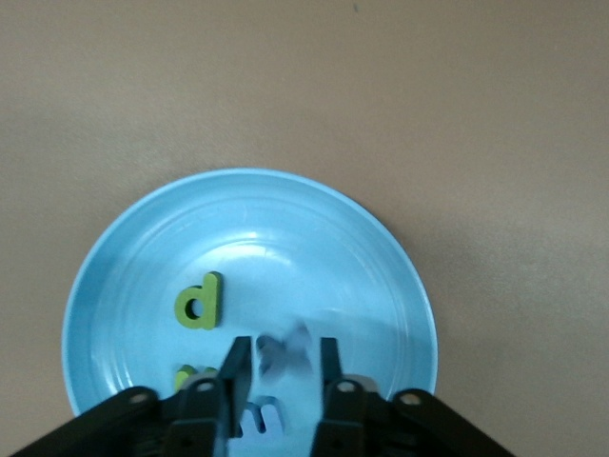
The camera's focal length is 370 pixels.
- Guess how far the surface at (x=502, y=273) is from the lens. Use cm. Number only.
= 21.5
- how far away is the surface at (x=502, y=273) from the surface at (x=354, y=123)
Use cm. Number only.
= 12.3
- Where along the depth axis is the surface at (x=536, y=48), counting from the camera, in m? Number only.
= 0.206
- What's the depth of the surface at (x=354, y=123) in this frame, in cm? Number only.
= 21.1
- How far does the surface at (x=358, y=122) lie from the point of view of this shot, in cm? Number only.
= 21.1
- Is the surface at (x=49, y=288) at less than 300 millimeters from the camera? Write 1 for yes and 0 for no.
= 1
